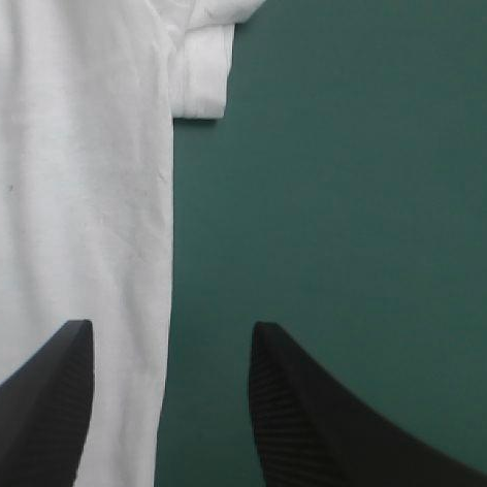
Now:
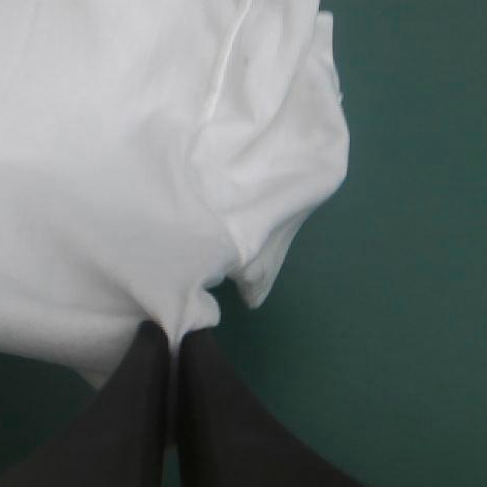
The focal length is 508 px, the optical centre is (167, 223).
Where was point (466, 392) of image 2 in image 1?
[364, 247]
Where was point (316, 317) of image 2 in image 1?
[224, 187]
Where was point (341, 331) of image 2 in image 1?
[248, 199]
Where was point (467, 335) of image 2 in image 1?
[361, 194]
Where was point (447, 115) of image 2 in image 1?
out of view
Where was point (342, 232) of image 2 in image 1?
[244, 103]
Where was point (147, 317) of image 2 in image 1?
moved
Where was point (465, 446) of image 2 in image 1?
[367, 297]
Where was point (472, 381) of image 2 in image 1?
[367, 236]
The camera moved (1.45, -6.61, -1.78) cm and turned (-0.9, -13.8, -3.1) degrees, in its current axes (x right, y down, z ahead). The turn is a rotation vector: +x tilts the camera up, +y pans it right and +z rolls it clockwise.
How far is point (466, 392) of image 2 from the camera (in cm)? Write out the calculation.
In image 1: (364, 247)
Lens distortion: small
Without the rotation = (364, 247) rotated by (0.9, 13.8, 3.1) degrees = (521, 257)
Shift in y = 257 - 392 = -135 px
Pixels from centre = 257 - 223 = 34 px
Depth = (focal length · move down - pixels from centre · move ahead) / shift = (508 · (-6.61) - 34 · (-1.78)) / (-135) = (-3357.88 - (-60.52)) / (-135) = -3297.36 / (-135) = 24.4 cm
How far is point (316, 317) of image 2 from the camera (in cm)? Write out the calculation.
In image 1: (224, 187)
Lens distortion: small
Without the rotation = (224, 187) rotated by (0.9, 13.8, 3.1) degrees = (356, 183)
Shift in y = 183 - 317 = -134 px
Pixels from centre = 183 - 223 = -40 px
Depth = (focal length · move down - pixels from centre · move ahead) / shift = (508 · (-6.61) - (-40) · (-1.78)) / (-134) = (-3357.88 - 71.2) / (-134) = -3429.08 / (-134) = 25.6 cm
